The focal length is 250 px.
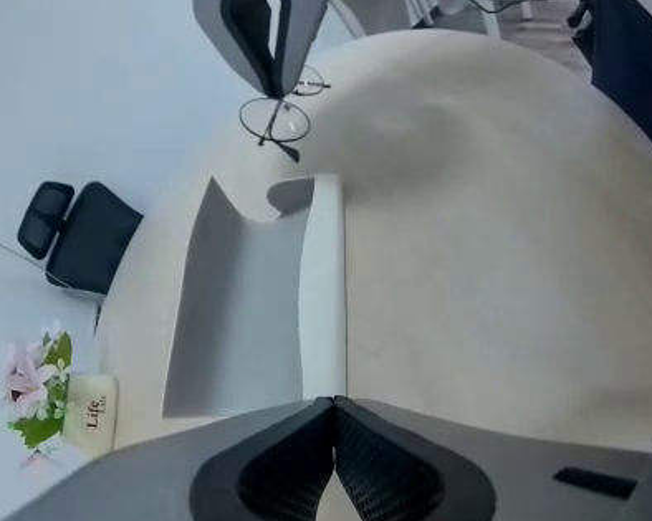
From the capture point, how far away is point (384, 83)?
0.726ft

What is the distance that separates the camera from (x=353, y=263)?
5.83 inches

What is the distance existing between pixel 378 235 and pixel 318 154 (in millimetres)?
120

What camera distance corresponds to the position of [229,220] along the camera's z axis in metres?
0.188

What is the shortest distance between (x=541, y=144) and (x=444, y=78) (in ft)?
0.373

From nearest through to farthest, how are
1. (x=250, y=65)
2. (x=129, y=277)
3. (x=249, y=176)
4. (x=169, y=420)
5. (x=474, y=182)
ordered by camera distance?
(x=474, y=182), (x=250, y=65), (x=169, y=420), (x=249, y=176), (x=129, y=277)

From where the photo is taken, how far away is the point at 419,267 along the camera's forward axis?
0.406 feet

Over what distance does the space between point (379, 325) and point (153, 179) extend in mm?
1374

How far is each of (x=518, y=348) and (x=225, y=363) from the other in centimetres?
16.8

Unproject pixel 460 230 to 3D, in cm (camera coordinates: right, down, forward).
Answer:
(6.9, -1.6, 11.9)

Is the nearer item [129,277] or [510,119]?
[510,119]

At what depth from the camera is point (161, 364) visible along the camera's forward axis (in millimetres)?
233

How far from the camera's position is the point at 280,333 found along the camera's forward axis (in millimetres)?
154

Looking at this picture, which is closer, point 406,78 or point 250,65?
point 250,65

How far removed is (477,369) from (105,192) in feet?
4.655

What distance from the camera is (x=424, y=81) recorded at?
18.9cm

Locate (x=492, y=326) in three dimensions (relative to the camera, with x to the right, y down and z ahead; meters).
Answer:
(0.071, 0.027, 0.093)

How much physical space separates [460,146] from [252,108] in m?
0.438

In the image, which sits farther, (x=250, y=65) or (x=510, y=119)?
(x=250, y=65)

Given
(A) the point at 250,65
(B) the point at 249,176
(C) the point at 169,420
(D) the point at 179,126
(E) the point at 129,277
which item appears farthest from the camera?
(D) the point at 179,126

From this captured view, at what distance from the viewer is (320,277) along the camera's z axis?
0.137 metres

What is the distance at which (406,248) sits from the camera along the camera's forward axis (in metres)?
0.133

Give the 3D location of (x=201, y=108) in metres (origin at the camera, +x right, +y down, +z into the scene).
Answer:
(-0.577, -0.717, 1.004)
